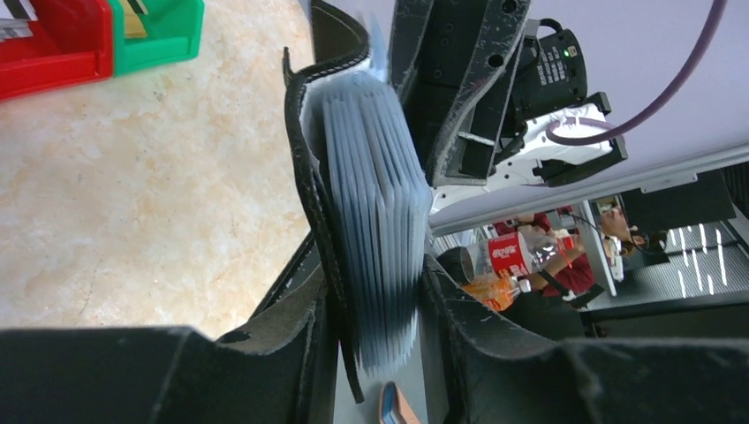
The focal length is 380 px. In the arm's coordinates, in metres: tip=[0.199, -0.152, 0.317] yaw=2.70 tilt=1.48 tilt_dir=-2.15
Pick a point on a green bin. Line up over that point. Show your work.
Green bin: pixel (172, 21)
Spot straight below the gripper: (63, 350)
Gap right in the image ~ -0.037 m (as if seen from straight overhead; perspective puts the point's pixel right of the landing spot)
Gap up in the image ~ 0.352 m
Image right, in the arm's axes = (cos(yaw), sin(yaw)) = (cos(2.70), sin(2.70)) = (-0.904, 0.427)
Image up, in the arm's axes = (-sin(yaw), cos(yaw)) = (-0.427, -0.904)
Move = gap right * image right + gap up * image up = -0.037 * (-0.904, 0.427) + 0.352 * (-0.427, -0.904) = (-0.117, -0.334) m
New position = tip + move = (0.199, -0.152) + (-0.117, -0.334) = (0.082, -0.486) m
Length of the move = sqrt((-0.117)**2 + (-0.334)**2) = 0.354 m
Lined up to begin with (within 0.02 m)? 0.354 >= 0.02, so no
